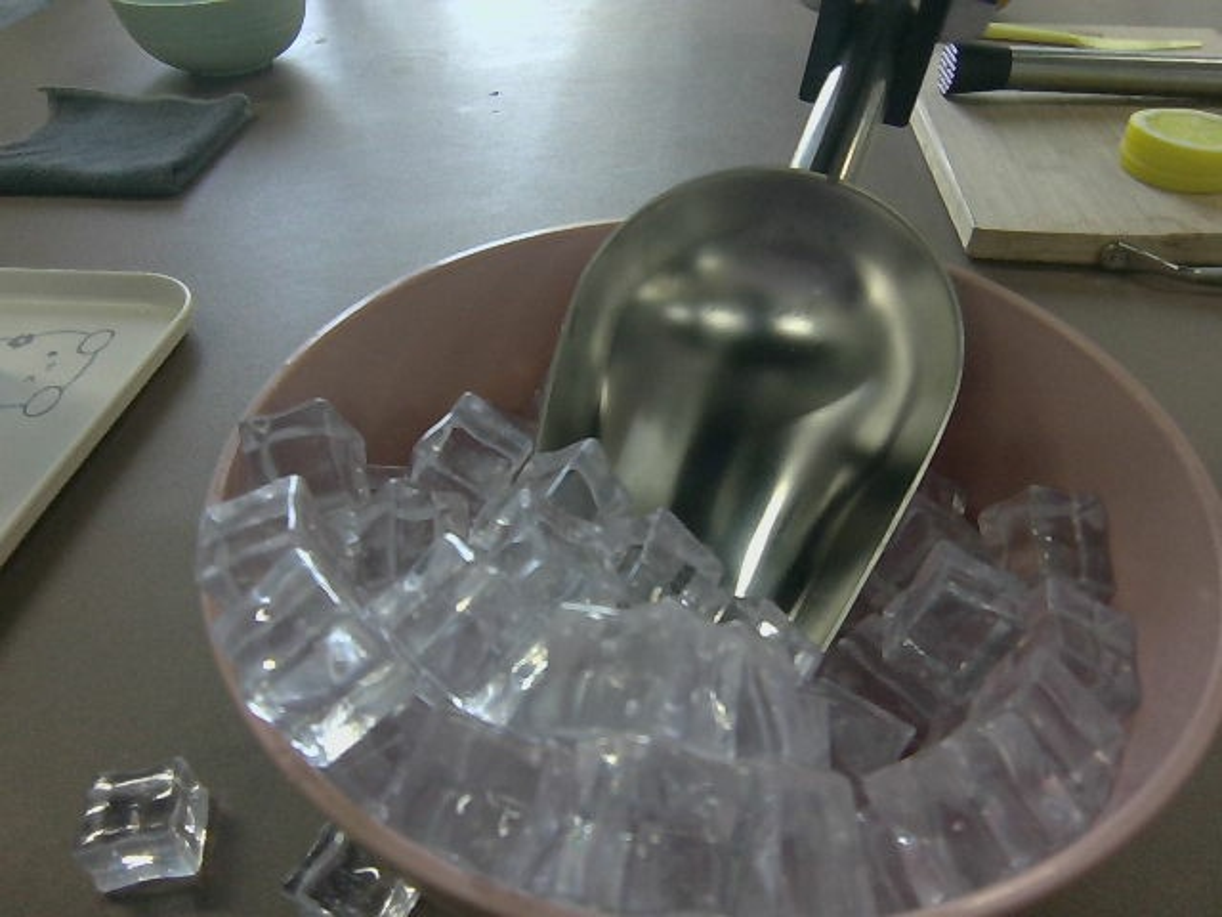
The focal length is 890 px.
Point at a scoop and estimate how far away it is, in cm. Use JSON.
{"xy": [757, 358], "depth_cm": 22.6}
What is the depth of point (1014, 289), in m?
0.409
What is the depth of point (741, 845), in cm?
13.2
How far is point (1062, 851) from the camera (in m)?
0.130
